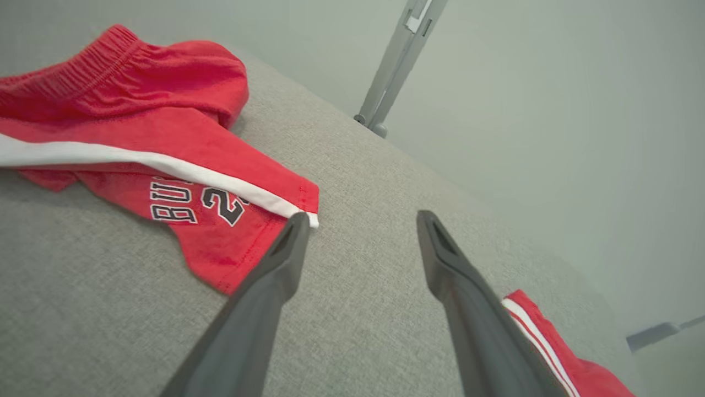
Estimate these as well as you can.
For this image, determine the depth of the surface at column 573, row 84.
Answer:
Estimated at 51.9 centimeters.
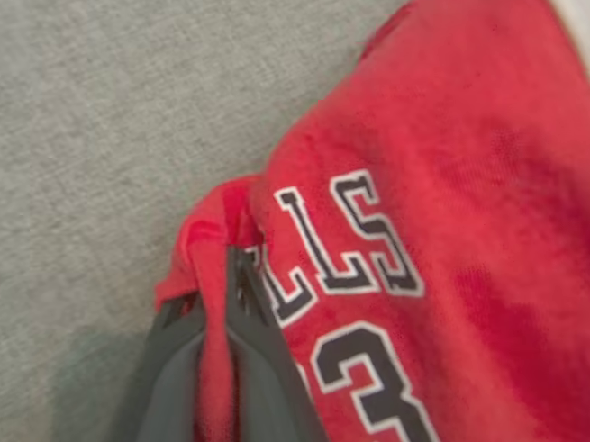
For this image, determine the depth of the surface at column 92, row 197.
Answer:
Estimated at 11.0 centimeters.
